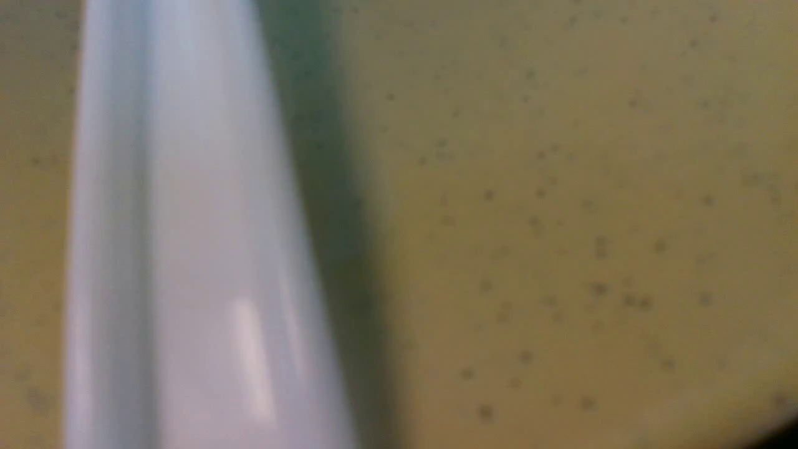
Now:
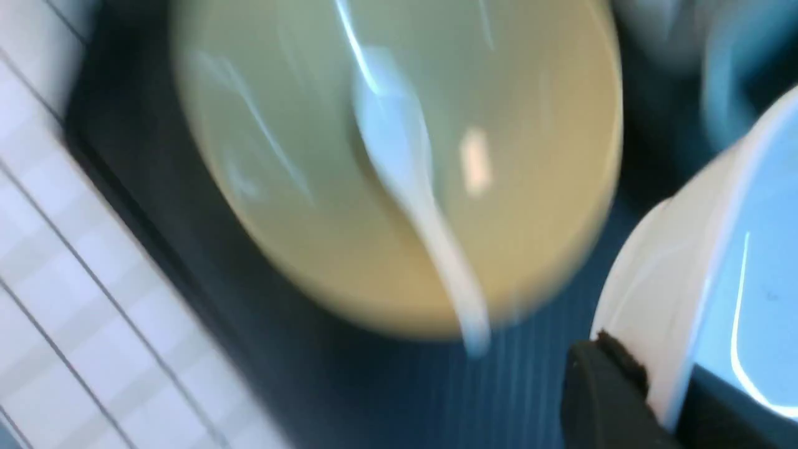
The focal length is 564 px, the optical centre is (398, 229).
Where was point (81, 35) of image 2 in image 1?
out of view
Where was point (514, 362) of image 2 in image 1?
out of view
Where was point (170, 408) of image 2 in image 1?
out of view
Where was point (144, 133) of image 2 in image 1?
out of view
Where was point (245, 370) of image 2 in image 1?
out of view
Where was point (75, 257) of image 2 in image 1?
out of view
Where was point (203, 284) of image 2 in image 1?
out of view
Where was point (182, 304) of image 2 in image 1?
out of view
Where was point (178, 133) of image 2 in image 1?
out of view
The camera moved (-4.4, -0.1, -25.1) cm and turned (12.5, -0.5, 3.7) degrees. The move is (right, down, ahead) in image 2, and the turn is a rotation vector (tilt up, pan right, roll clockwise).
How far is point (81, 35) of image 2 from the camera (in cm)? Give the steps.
In image 1: out of view, so can't triangulate
Depth: about 31.6 cm
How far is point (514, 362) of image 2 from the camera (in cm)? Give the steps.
In image 1: out of view, so can't triangulate
Depth: about 35.5 cm
